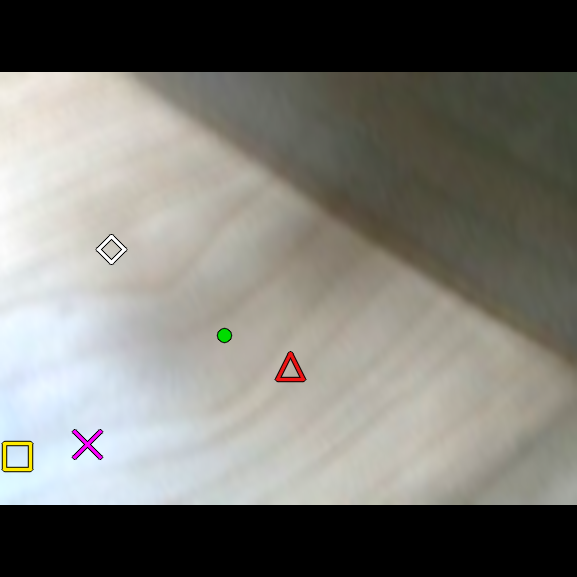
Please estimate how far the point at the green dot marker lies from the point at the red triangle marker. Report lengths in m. 0.013
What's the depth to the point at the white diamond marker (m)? 0.159
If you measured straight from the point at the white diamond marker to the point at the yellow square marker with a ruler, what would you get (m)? 0.041
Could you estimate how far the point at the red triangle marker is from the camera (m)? 0.151
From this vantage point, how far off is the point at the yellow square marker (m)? 0.141
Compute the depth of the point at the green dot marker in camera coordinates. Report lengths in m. 0.153
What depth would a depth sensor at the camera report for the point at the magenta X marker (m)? 0.143
